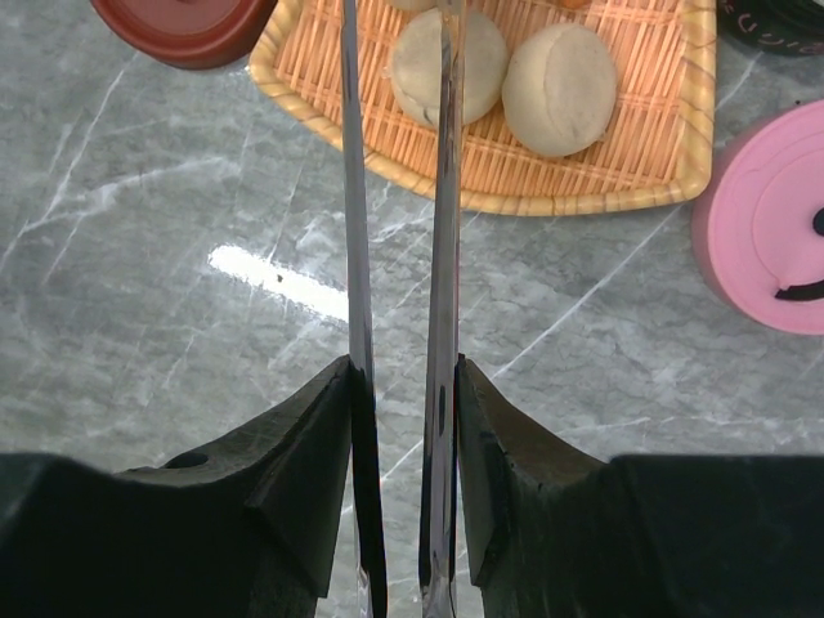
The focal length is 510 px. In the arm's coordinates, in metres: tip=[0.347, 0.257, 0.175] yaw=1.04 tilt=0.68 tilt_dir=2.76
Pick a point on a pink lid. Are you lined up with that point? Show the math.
Pink lid: at (760, 213)
Going straight down, the gripper lands at: (448, 283)
Gap right in the picture ≈ 0.165 m
Gap up in the picture ≈ 0.041 m
Picture right, in the arm's axes = (cos(yaw), sin(yaw)) = (cos(1.04), sin(1.04)) = (0.506, 0.862)
Picture up, in the arm's axes = (-sin(yaw), cos(yaw)) = (-0.862, 0.506)
Move = gap right × picture right + gap up × picture up = 0.165 × (0.506, 0.862) + 0.041 × (-0.862, 0.506) = (0.048, 0.163) m
New position = tip + move = (0.347, 0.257) + (0.048, 0.163) = (0.395, 0.420) m
Distance to move = √(0.048² + 0.163²) = 0.170 m
Lined up (within 0.02 m)? 0.170 ≥ 0.02, so no
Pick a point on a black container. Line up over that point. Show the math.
Black container: at (779, 26)
Going straight down, the gripper lands at: (448, 283)
Gap right in the picture ≈ 0.151 m
Gap up in the picture ≈ 0.124 m
Picture right, in the arm's axes = (cos(yaw), sin(yaw)) = (cos(1.04), sin(1.04)) = (0.506, 0.862)
Picture up, in the arm's axes = (-sin(yaw), cos(yaw)) = (-0.862, 0.506)
Move = gap right × picture right + gap up × picture up = 0.151 × (0.506, 0.862) + 0.124 × (-0.862, 0.506) = (-0.030, 0.193) m
New position = tip + move = (0.347, 0.257) + (-0.030, 0.193) = (0.317, 0.450) m
Distance to move = √((-0.030)² + 0.193²) = 0.195 m
Lined up already (within 0.02 m)? 0.195 ≥ 0.02, so no
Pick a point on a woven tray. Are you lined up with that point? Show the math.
Woven tray: at (653, 160)
Going straight down, the gripper lands at: (448, 283)
Gap right in the picture ≈ 0.105 m
Gap up in the picture ≈ 0.068 m
Picture right, in the arm's axes = (cos(yaw), sin(yaw)) = (cos(1.04), sin(1.04)) = (0.506, 0.862)
Picture up, in the arm's axes = (-sin(yaw), cos(yaw)) = (-0.862, 0.506)
Move = gap right × picture right + gap up × picture up = 0.105 × (0.506, 0.862) + 0.068 × (-0.862, 0.506) = (-0.005, 0.125) m
New position = tip + move = (0.347, 0.257) + (-0.005, 0.125) = (0.342, 0.382) m
Distance to move = √((-0.005)² + 0.125²) = 0.125 m
Lined up (within 0.02 m)? 0.125 ≥ 0.02, so no
